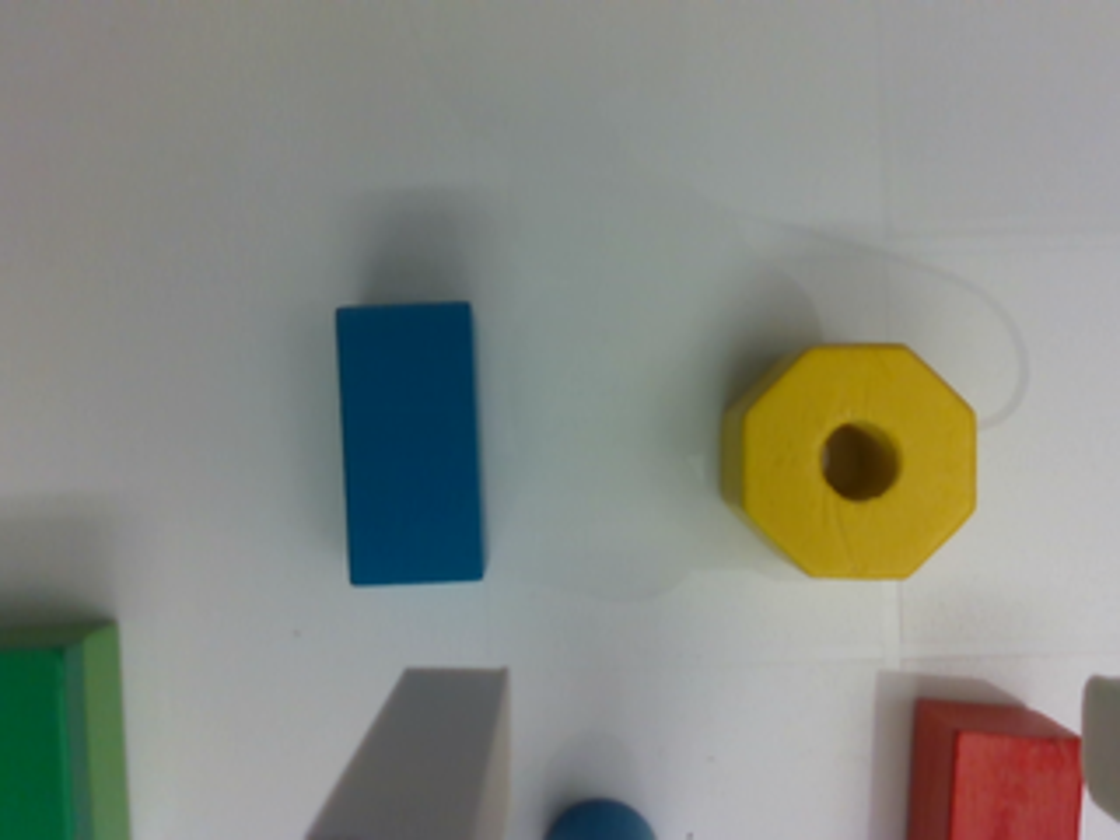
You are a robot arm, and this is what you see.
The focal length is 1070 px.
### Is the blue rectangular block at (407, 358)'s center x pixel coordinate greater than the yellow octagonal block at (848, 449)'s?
No

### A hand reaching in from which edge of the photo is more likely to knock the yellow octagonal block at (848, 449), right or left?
Right

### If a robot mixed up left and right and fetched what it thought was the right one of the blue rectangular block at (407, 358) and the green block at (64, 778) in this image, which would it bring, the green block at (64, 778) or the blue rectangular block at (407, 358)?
The green block

